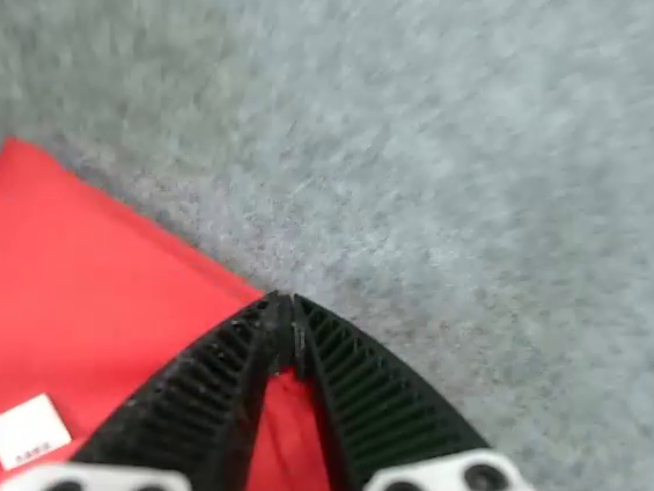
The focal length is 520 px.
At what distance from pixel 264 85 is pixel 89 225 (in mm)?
66

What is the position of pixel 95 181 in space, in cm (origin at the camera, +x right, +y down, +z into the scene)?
(-6.8, -1.9, 15.5)

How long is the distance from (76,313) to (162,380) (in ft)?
0.190

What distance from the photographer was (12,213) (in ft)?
0.467

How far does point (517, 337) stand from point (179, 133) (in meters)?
0.135

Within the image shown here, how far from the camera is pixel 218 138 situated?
6.36 inches

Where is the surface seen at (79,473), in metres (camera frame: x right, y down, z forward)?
(-0.035, 0.032, 0.075)

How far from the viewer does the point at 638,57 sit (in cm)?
18.7

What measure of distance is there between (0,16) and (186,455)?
13.2cm

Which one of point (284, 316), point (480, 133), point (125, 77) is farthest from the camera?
point (480, 133)

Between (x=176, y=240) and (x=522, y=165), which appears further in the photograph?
(x=522, y=165)

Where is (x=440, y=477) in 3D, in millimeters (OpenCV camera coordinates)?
(16, 33, 77)

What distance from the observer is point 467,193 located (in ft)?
0.599

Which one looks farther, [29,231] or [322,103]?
[322,103]

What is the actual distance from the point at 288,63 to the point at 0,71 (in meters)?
0.081

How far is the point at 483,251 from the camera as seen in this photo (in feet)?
0.607

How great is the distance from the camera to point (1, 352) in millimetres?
140

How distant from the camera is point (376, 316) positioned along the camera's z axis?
18.0cm

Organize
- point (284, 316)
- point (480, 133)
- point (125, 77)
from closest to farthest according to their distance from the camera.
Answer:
1. point (284, 316)
2. point (125, 77)
3. point (480, 133)

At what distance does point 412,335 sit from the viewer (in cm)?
18.3

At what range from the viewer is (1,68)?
14.6 centimetres

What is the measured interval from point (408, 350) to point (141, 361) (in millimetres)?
88

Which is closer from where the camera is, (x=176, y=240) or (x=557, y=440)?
(x=176, y=240)
